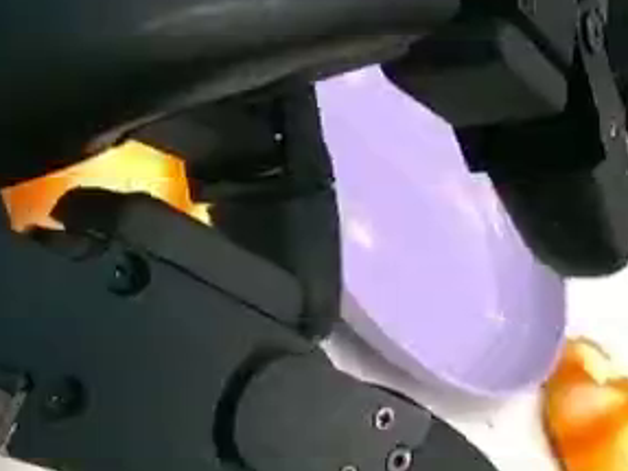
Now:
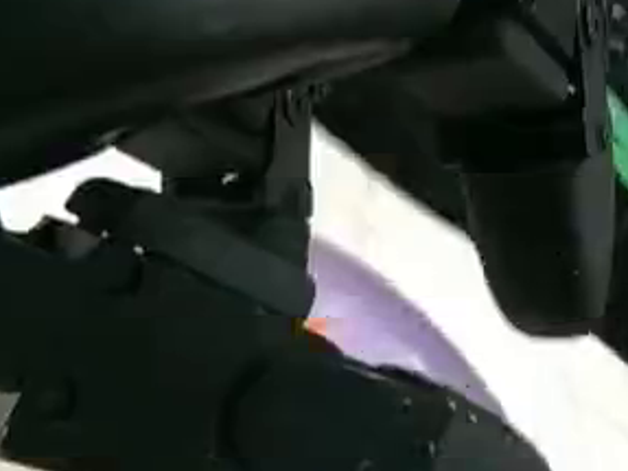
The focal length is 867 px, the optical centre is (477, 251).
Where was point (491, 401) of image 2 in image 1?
hidden
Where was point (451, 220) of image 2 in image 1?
hidden
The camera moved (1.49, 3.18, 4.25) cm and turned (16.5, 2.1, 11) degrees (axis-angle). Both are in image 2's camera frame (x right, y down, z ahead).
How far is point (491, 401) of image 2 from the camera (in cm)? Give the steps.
Same point in image 1: hidden, so can't triangulate
Depth ≈ 40.8 cm
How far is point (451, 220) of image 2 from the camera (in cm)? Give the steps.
Same point in image 1: hidden, so can't triangulate
Depth ≈ 86.9 cm
